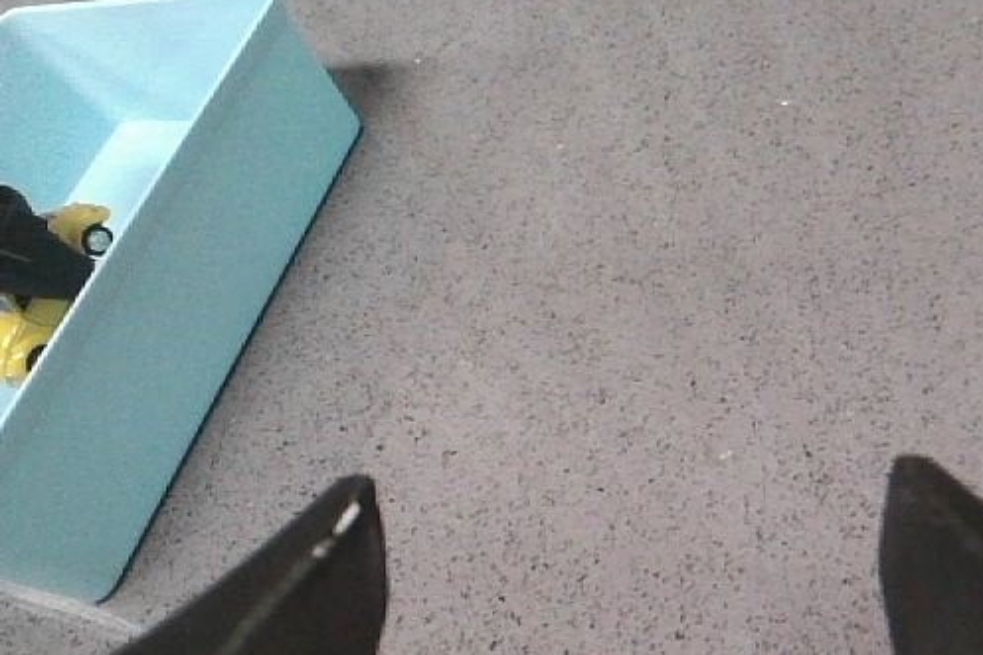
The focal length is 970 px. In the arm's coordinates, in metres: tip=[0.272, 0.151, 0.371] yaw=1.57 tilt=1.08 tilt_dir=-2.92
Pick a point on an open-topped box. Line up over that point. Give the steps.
Open-topped box: at (226, 175)
Where the gripper would land: below the picture
Offset right in the picture: about -0.288 m
Offset up in the picture: about 0.305 m
Picture right, in the arm's axes = (cos(yaw), sin(yaw)) = (cos(1.57), sin(1.57)) = (0.001, 1.000)
Picture up, in the arm's axes = (-sin(yaw), cos(yaw)) = (-1.000, 0.001)
Move = offset right * picture right + offset up * picture up = -0.288 * (0.001, 1.000) + 0.305 * (-1.000, 0.001) = (-0.305, -0.288) m
New position = tip + move = (0.272, 0.151) + (-0.305, -0.288) = (-0.033, -0.137) m
Length of the move = sqrt((-0.305)^2 + (-0.288)^2) = 0.419 m
Lined up before the move (within 0.02 m)? 0.419 >= 0.02, so no
